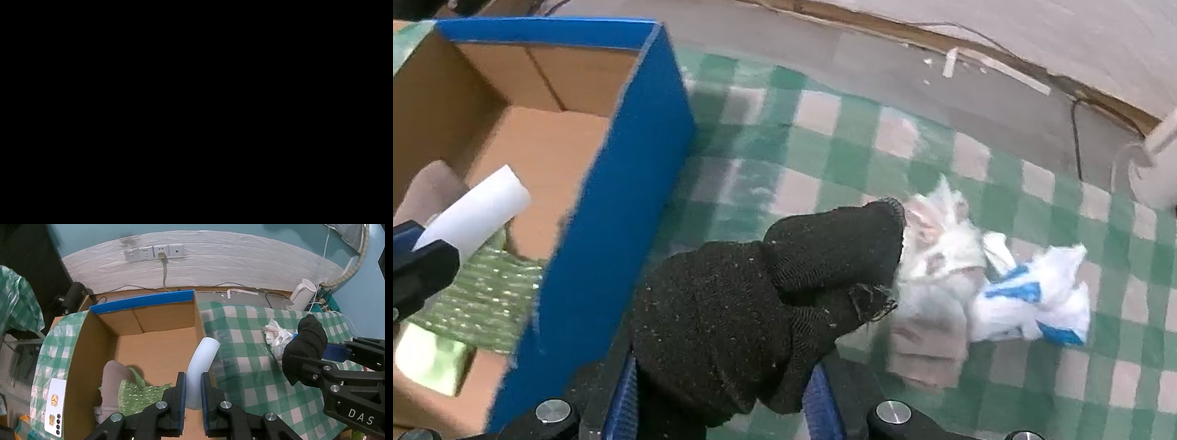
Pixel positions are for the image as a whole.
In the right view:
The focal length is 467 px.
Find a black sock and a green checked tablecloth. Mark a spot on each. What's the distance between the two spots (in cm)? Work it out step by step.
Black sock: pixel (757, 301), depth ≈ 10.1 cm
Green checked tablecloth: pixel (1005, 386), depth ≈ 25.9 cm
Difference in the image plane ≈ 21.2 cm
Depth difference = 25.9 − 10.1 = 15.8 cm
Straight-line distance = √(difference in the image plane² + depth difference²) = √(21.2² + 15.8²) = 26.4 cm
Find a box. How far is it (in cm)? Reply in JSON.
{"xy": [620, 143], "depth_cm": 24.3}
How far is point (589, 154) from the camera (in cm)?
36.6
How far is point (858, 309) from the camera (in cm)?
10.3
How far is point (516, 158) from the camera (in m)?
0.376
